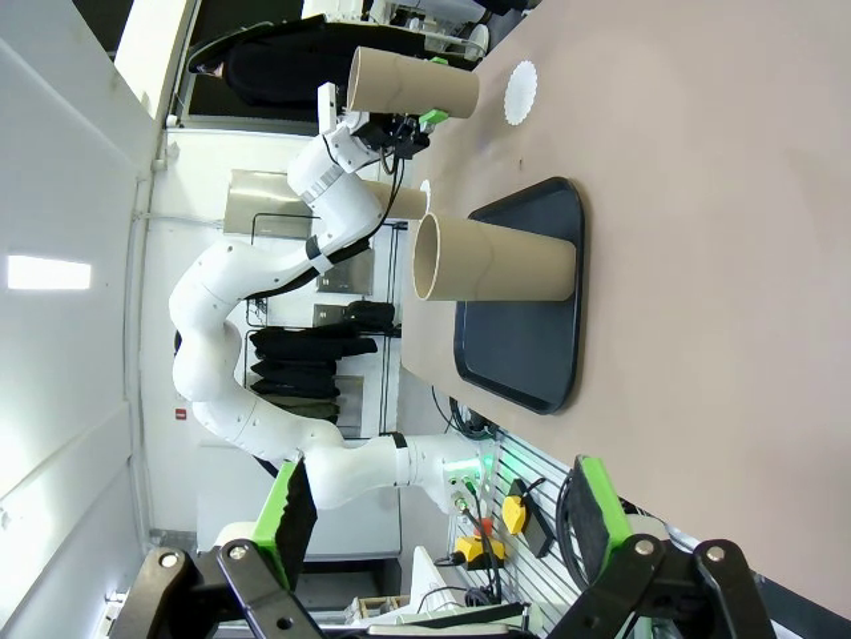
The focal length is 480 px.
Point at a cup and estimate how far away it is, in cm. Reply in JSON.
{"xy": [468, 260], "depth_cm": 43.2}
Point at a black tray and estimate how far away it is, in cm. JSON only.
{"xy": [515, 346], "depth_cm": 61.4}
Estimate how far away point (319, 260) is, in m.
0.82
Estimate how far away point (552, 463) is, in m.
0.76
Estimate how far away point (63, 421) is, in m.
2.47
